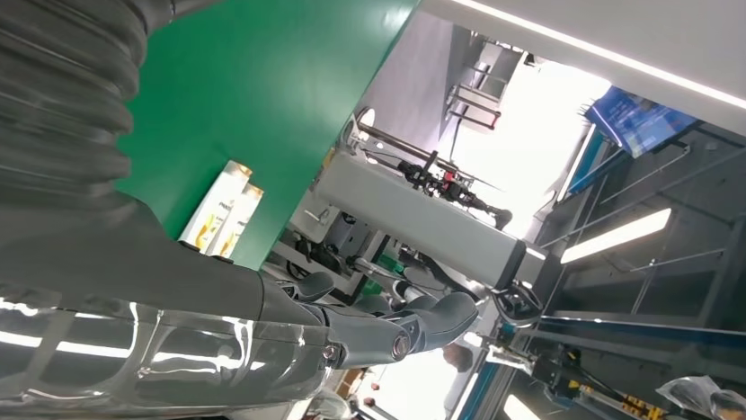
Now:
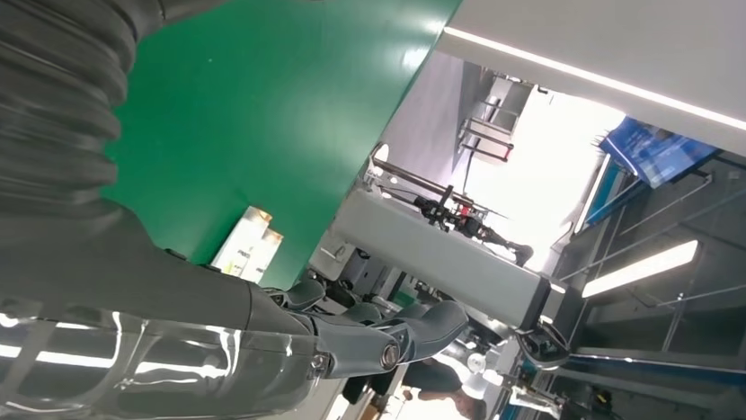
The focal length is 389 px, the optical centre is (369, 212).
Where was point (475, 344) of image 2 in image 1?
hidden
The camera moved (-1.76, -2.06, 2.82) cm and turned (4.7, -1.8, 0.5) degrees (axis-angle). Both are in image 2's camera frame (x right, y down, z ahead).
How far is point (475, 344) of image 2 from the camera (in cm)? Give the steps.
Same point in image 1: hidden, so can't triangulate
Depth by eye ≈ 177.3 cm
